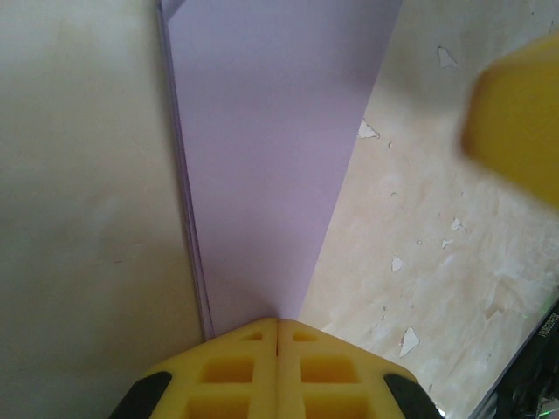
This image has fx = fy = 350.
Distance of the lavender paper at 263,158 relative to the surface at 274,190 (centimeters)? 0.9 cm
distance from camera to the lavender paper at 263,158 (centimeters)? 8.2 cm
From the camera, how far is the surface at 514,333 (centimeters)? 25.5 cm
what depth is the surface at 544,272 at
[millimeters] 278 mm
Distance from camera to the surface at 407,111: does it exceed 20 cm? no
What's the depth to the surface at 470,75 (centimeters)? 14.0 cm
